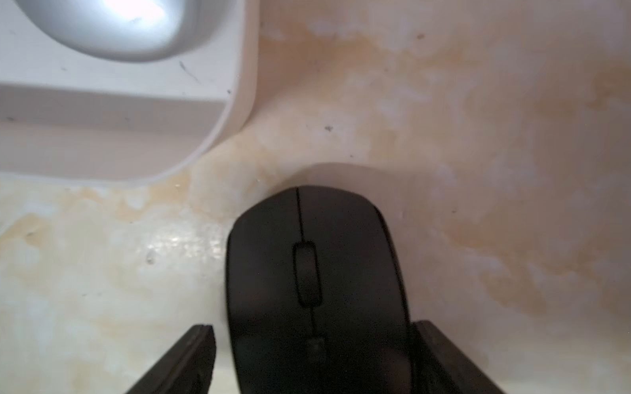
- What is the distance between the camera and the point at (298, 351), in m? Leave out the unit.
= 0.079
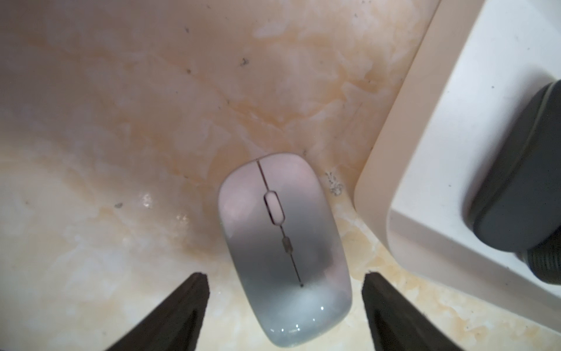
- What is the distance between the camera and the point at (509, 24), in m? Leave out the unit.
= 0.131
